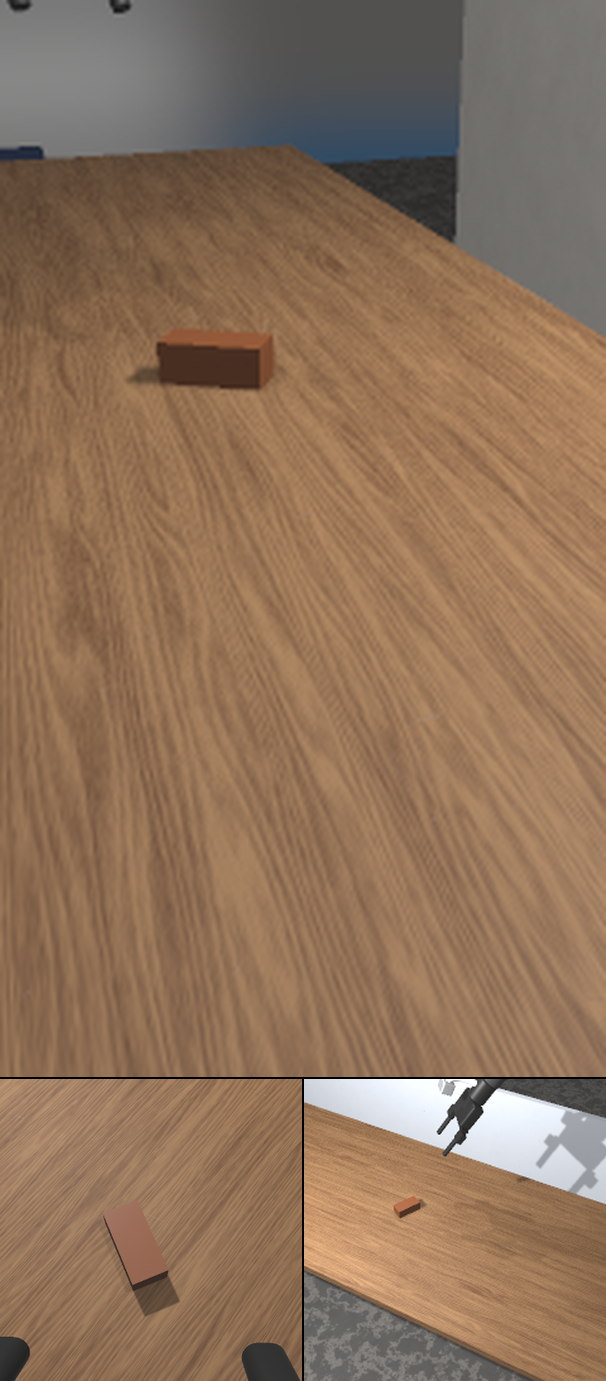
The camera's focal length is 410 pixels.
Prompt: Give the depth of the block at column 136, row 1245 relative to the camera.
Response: 32.5cm.

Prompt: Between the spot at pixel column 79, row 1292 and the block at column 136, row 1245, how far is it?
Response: 6.4cm.

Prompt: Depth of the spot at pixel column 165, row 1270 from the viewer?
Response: 31.9cm.

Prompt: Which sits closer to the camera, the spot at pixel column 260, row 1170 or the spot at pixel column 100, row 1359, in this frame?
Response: The spot at pixel column 100, row 1359.

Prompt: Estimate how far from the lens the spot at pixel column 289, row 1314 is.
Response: 33.6cm.

